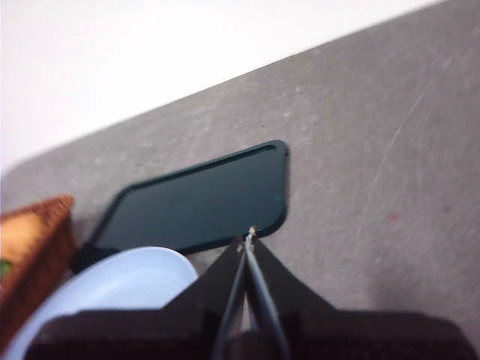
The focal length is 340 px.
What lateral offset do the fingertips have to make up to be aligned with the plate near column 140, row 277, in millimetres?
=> Left 103 millimetres
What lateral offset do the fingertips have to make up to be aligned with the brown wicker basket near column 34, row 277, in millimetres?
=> Left 221 millimetres
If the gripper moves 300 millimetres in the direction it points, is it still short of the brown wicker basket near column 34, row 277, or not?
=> No
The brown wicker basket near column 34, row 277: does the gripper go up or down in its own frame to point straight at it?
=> Down
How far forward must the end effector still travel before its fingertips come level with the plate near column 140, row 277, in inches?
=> ~6.6 inches
